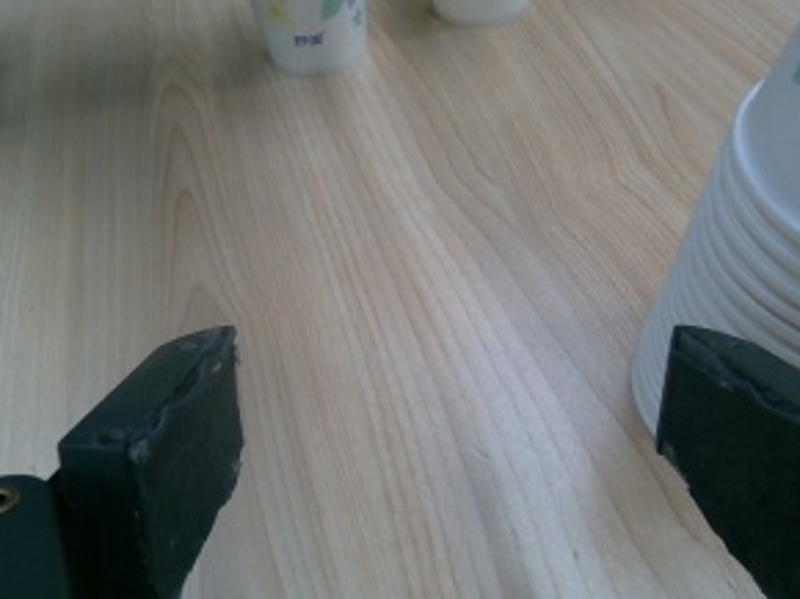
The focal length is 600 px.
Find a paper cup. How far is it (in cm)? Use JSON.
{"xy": [315, 28], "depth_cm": 29.7}
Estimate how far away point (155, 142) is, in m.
0.30
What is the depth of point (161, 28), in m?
0.36
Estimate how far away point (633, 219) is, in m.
0.24
